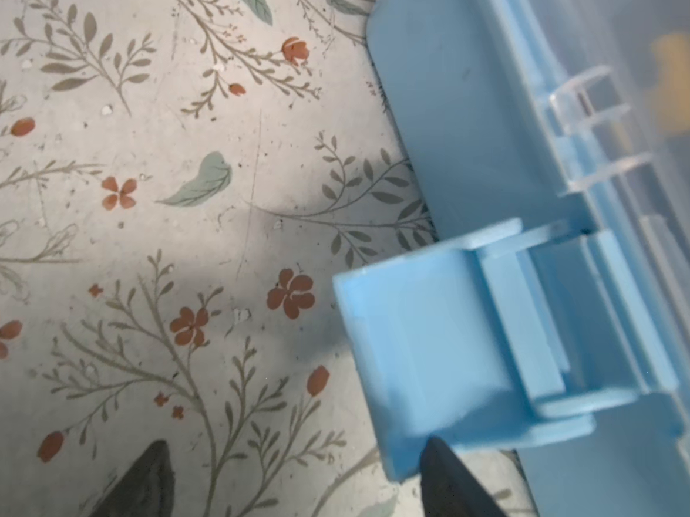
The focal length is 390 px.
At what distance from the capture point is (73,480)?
4.32 inches

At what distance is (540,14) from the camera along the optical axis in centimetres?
9.8

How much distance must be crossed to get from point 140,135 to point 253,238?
0.176 ft

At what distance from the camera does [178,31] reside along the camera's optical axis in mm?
143

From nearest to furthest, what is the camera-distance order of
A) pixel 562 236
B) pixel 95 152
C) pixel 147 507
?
1. pixel 147 507
2. pixel 562 236
3. pixel 95 152

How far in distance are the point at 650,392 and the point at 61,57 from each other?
7.66 inches

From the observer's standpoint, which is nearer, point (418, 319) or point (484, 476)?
point (418, 319)

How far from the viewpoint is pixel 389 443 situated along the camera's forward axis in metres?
0.095

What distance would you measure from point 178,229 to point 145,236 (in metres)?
0.011

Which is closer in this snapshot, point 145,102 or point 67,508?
point 67,508

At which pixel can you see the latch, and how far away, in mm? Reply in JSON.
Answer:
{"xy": [433, 348], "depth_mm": 102}

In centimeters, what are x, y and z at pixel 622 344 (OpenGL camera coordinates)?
(5.7, -1.7, -9.2)

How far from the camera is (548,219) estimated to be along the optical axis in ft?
0.346

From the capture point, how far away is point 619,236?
0.303 ft

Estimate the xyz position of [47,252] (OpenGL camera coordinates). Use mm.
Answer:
(-97, 2, -117)

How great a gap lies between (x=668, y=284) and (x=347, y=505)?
0.347ft

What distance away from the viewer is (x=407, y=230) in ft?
0.524

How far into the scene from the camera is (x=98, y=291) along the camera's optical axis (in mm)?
120
